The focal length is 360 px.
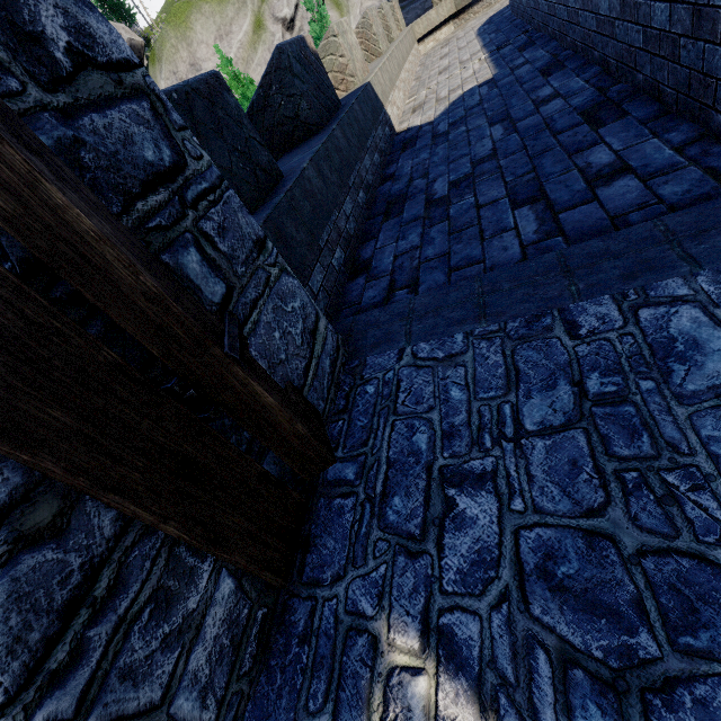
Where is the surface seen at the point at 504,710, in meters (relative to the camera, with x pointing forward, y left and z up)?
(1.12, -0.45, -1.08)

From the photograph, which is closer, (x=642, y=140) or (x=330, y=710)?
(x=330, y=710)

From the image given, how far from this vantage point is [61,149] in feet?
4.17

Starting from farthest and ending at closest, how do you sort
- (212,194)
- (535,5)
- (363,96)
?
(535,5) → (363,96) → (212,194)

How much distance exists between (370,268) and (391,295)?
0.68 m

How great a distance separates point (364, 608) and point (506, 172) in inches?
156

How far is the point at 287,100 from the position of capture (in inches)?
183

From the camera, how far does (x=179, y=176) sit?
67.4 inches

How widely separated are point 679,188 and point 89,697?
3727mm

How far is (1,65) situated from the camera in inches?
45.9

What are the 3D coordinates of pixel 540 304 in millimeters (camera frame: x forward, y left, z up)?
(2184, -1088, 338)

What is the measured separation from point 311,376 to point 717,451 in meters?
1.89

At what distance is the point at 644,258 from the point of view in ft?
6.68

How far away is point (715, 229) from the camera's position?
1.94 meters

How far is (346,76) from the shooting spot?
6.80 meters

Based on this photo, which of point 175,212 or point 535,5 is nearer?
point 175,212

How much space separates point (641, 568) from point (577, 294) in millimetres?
1446

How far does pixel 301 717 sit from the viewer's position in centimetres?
136

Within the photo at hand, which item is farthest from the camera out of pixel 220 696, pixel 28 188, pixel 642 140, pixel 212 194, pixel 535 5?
pixel 535 5

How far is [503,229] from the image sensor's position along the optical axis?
3.04 metres

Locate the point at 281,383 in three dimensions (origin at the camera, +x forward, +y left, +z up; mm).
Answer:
(2018, 444, -129)

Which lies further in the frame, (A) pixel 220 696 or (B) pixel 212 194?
(B) pixel 212 194

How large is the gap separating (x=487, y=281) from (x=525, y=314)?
506mm
